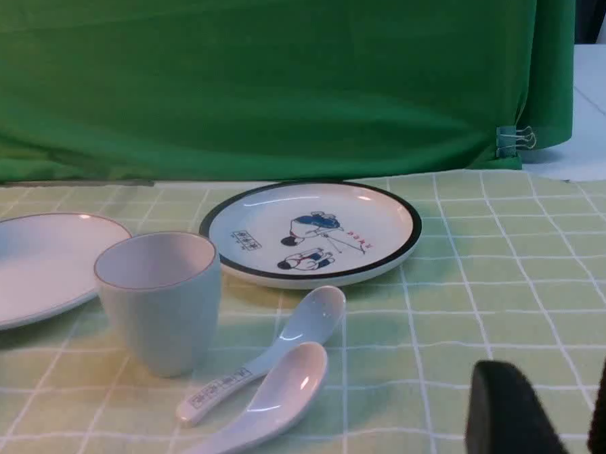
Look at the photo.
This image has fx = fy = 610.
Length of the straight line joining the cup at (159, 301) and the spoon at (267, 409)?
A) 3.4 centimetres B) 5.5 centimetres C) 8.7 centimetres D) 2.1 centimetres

C)

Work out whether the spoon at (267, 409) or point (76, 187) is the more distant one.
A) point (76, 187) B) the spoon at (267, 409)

A)

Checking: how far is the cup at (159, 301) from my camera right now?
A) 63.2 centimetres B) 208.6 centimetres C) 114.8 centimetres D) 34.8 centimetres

D)

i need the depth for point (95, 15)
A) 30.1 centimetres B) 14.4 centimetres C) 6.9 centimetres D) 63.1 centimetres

D)

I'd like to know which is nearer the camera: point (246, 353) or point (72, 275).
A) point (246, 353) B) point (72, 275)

A)

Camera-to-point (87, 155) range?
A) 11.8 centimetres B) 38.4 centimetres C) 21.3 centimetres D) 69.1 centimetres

D)

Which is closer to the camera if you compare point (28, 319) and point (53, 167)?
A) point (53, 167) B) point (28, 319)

B)

